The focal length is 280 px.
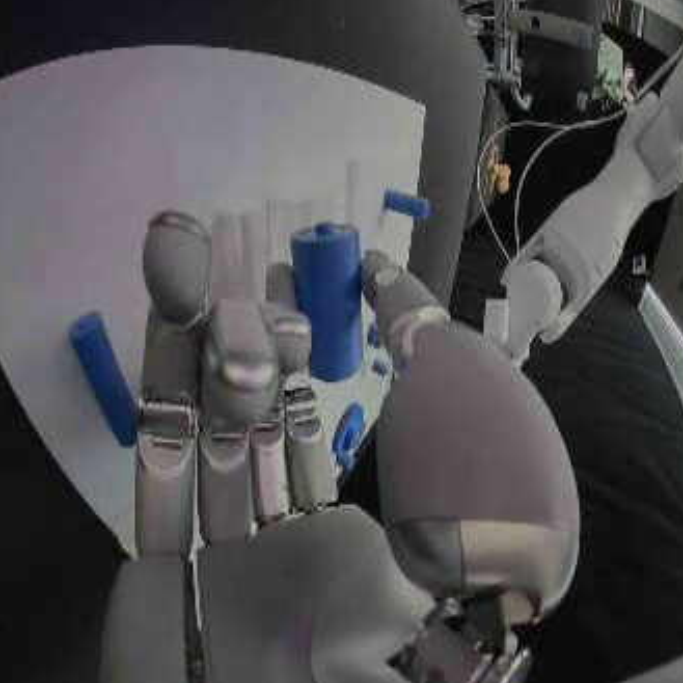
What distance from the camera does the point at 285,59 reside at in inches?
5.06

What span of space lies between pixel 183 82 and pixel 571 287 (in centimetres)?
43.4

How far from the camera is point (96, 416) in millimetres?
98

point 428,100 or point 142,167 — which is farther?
point 428,100

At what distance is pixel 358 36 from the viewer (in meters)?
0.167

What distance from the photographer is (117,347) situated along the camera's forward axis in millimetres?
102

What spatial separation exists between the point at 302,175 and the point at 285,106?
38 millimetres

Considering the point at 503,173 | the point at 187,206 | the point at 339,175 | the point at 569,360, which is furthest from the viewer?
the point at 503,173

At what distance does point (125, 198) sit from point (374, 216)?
21.0cm

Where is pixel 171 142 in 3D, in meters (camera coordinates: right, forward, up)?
(-0.074, 0.097, 0.070)

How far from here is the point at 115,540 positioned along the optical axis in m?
0.116

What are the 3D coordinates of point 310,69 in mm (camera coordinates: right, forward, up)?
(-19, 144, 137)

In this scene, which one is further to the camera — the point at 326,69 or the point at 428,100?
the point at 428,100

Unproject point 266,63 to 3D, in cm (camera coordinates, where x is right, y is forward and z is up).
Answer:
(-4.0, 12.1, 12.2)

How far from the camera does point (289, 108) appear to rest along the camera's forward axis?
14.3cm

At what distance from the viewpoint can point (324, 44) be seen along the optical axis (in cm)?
14.7

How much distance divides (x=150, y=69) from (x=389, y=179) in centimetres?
22.4

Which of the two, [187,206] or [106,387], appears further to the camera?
[187,206]

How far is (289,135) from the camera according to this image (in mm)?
149

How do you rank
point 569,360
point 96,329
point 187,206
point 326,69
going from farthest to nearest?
point 569,360, point 326,69, point 187,206, point 96,329

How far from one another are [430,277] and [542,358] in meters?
1.198

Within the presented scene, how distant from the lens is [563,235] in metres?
0.295

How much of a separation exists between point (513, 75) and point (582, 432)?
4.038 ft
